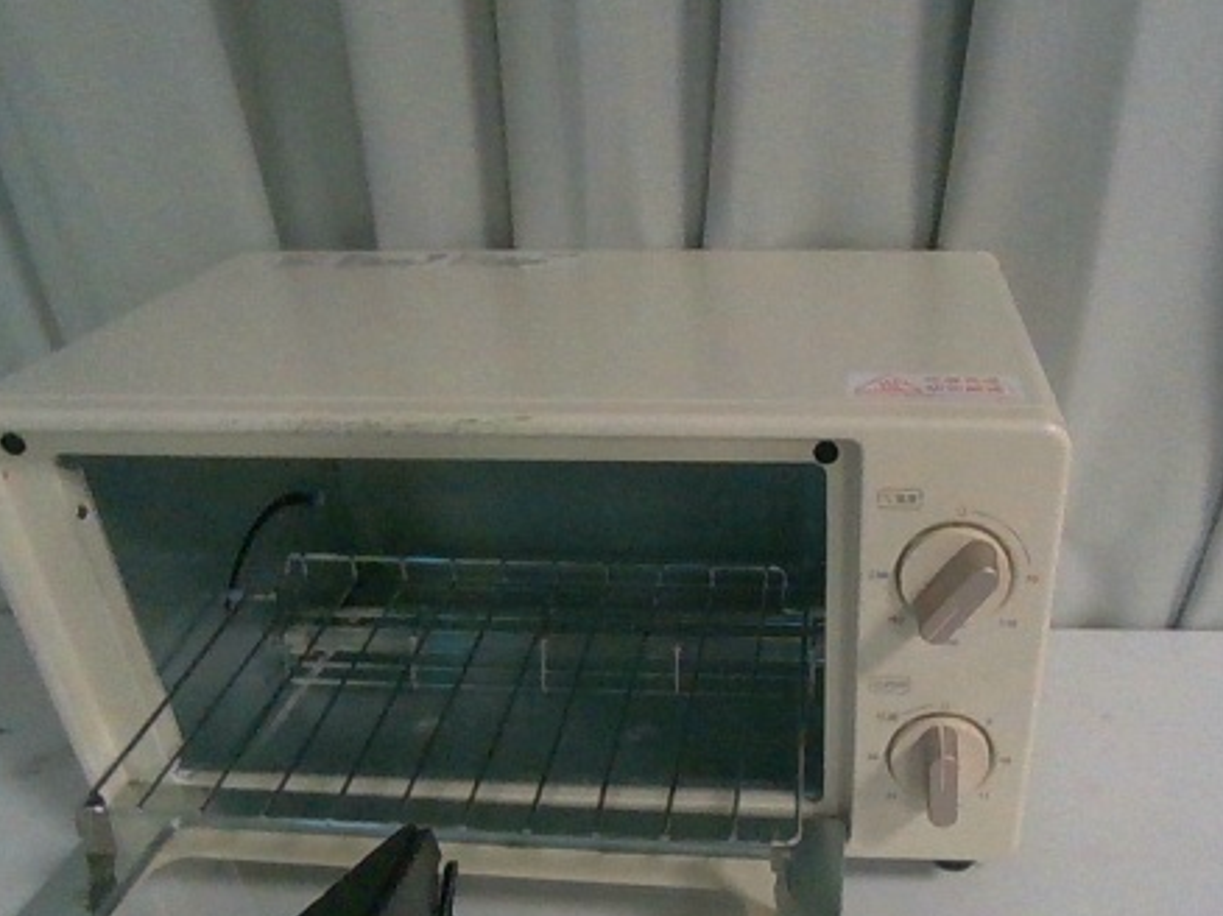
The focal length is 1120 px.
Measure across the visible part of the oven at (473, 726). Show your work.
Physical size ≈ 35.5 cm
Edges: (49, 689), (1026, 776)
Apparent size = √((1026 - 49)² + (776 - 689)²) = 981 px
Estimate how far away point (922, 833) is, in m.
0.409
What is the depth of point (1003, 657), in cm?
36.6
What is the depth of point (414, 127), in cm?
47.5
